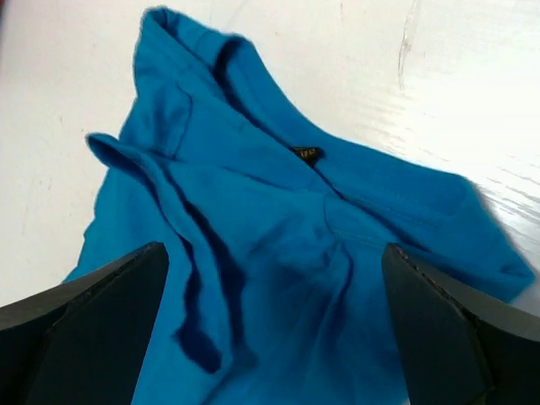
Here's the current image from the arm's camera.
Query: What's the spatial distance between the surface at (216,40) and the surface at (506,133)?
A) 15 centimeters
B) 29 centimeters
C) 105 centimeters
D) 55 centimeters
Result: A) 15 centimeters
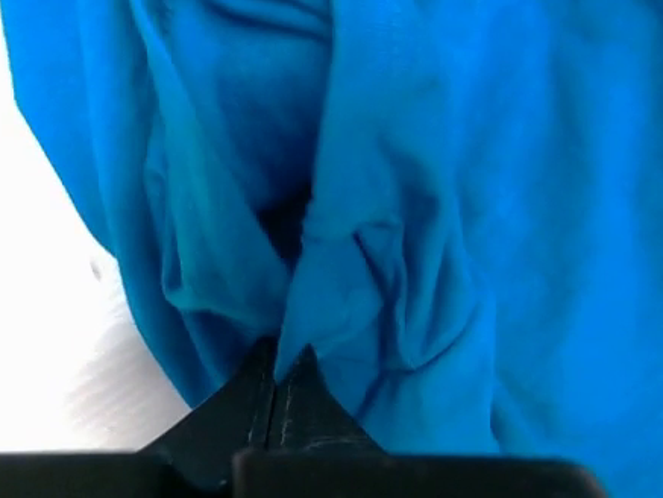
Query: What's the spatial distance between the surface at (328,160) and the surface at (163,157)?
A) 11 centimeters
B) 6 centimeters
C) 4 centimeters
Result: C) 4 centimeters
